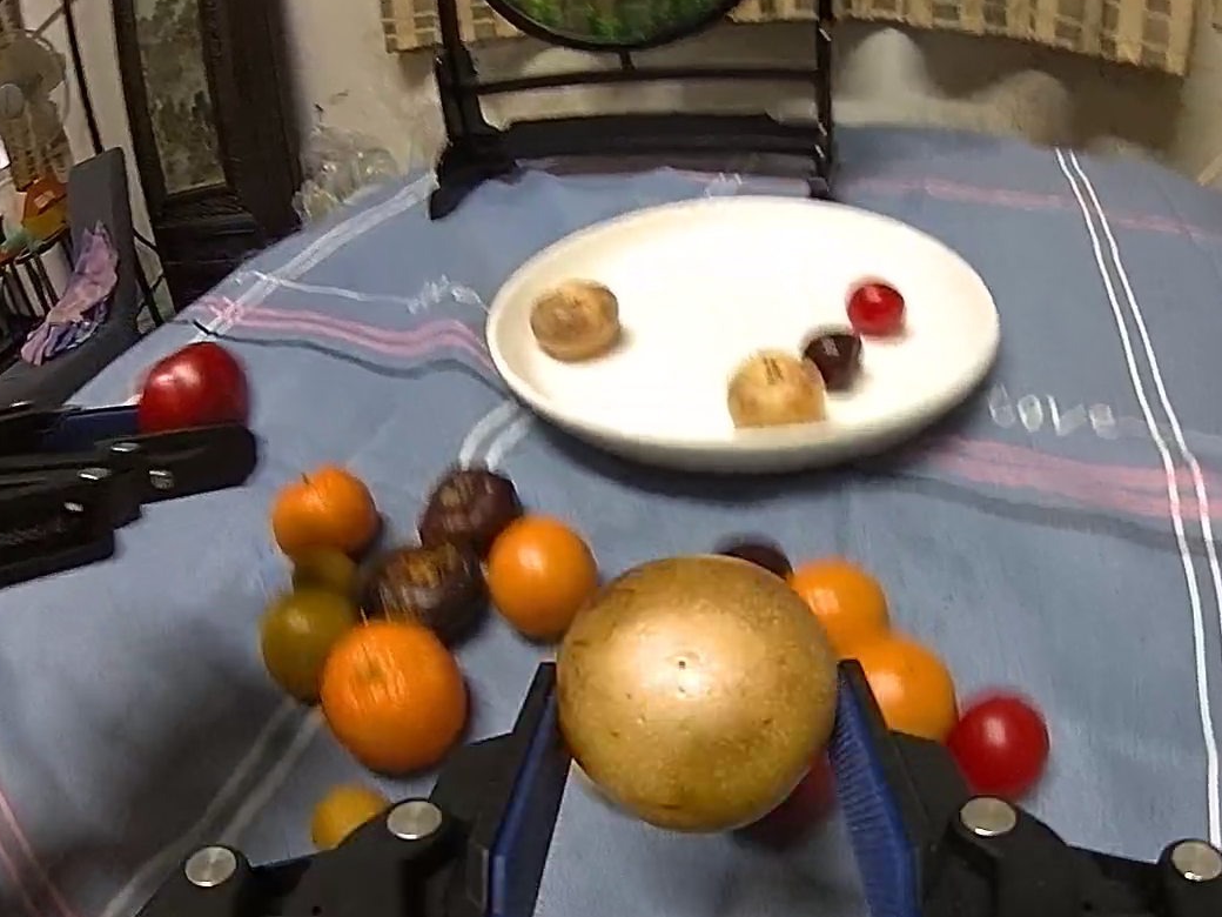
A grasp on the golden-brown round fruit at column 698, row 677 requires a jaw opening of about 4 cm.
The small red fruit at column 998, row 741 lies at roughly 18 cm from the camera.
